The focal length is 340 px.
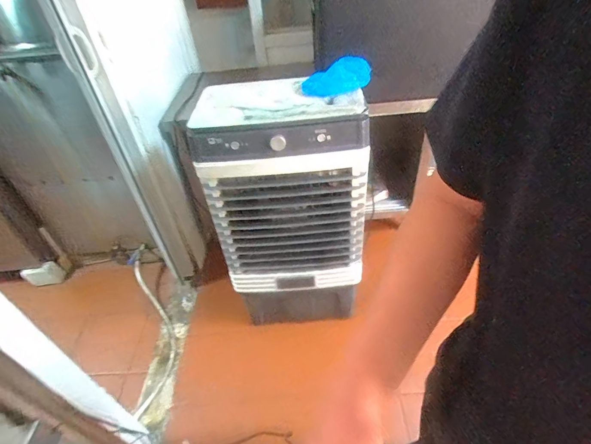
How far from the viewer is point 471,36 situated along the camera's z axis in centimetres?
124.2

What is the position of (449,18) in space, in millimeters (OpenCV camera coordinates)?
(537, -709, 1187)

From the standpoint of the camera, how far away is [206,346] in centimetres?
152.5

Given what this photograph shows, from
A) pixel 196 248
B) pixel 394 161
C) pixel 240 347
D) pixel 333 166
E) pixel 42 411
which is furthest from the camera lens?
pixel 196 248

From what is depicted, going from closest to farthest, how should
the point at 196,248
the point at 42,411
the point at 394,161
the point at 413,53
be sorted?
the point at 42,411 < the point at 413,53 < the point at 394,161 < the point at 196,248

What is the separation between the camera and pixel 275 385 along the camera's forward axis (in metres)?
1.456

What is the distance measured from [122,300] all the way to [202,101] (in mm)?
1081

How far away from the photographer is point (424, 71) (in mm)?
1279

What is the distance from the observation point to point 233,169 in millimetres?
991

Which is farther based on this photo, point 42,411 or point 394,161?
point 394,161

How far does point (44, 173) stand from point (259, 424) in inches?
52.71

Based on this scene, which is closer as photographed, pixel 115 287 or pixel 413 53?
pixel 413 53

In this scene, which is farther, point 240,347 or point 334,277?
point 240,347

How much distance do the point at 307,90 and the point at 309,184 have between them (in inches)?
11.62

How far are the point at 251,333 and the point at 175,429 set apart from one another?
47.5 cm

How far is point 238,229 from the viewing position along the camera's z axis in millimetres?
1179

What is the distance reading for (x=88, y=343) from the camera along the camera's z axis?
1.482m

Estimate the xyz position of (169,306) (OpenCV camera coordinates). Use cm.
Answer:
(-60.7, 40.8, 164.7)

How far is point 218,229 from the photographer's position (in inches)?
46.99

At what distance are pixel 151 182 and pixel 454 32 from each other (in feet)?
4.454

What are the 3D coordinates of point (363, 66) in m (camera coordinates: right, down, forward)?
(0.219, -0.498, 1.093)

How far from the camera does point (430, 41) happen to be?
1215 millimetres

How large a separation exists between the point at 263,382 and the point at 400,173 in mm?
1205
